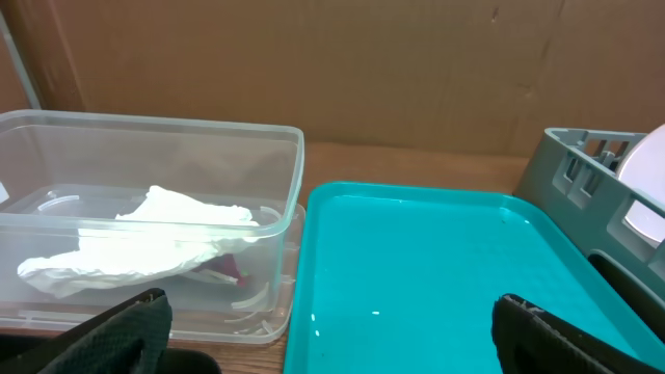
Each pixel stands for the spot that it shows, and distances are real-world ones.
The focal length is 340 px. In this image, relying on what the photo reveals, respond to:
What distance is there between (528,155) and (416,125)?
22.6cm

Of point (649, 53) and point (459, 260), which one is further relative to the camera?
point (649, 53)

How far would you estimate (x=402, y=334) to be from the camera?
0.905 feet

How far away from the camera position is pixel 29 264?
0.251m

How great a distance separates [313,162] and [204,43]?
0.878 ft

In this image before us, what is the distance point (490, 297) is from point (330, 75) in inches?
16.35

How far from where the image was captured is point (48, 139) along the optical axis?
0.371m

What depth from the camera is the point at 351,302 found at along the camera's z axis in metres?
0.300

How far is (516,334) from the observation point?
8.4 centimetres

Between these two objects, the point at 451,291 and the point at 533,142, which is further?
the point at 533,142

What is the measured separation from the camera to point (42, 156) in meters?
0.381

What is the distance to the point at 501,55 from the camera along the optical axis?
53.9 centimetres

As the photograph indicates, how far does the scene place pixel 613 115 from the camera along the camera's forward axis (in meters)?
0.588

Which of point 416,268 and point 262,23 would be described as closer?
point 416,268

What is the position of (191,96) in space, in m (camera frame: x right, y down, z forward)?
(-0.253, -0.165, 0.600)

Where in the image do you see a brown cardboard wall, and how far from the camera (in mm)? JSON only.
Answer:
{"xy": [364, 73], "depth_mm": 563}

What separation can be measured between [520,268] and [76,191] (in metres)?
0.518

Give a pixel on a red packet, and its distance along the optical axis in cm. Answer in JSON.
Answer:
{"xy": [223, 272], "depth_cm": 25.3}

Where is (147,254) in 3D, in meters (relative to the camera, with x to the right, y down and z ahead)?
(-0.144, 0.051, 0.259)
